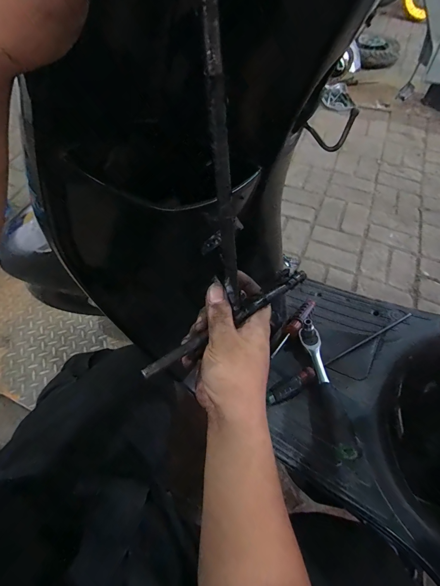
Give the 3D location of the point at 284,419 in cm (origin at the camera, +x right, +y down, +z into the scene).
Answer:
(11.6, 22.8, 53.5)

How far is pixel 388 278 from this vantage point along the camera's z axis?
1.114m

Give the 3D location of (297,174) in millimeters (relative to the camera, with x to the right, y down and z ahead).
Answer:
(375, -577, 1438)

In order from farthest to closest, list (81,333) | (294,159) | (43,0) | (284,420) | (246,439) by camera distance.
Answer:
(294,159)
(81,333)
(284,420)
(246,439)
(43,0)

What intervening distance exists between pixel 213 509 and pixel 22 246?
20.36 inches

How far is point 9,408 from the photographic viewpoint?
0.847 meters

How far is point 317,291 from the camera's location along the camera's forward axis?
0.705 meters

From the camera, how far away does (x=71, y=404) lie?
49.8 centimetres

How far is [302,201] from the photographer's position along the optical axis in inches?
53.26

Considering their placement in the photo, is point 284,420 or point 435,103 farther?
point 435,103

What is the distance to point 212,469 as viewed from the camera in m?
0.269

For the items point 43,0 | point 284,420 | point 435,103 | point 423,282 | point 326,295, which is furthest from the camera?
point 435,103

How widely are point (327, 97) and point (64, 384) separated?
220.9 cm

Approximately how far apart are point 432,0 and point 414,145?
0.600m

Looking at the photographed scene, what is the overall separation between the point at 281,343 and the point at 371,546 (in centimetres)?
33.4

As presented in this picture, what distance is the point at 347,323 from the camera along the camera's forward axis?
0.637m

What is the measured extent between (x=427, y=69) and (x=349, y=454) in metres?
2.059

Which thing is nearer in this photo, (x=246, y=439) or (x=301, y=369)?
(x=246, y=439)

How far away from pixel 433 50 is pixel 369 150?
0.543 metres

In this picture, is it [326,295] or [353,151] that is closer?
[326,295]

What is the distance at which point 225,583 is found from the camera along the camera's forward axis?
235mm

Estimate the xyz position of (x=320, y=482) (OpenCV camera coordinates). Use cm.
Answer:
(15.5, 29.3, 45.8)

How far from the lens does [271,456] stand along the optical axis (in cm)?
25.9
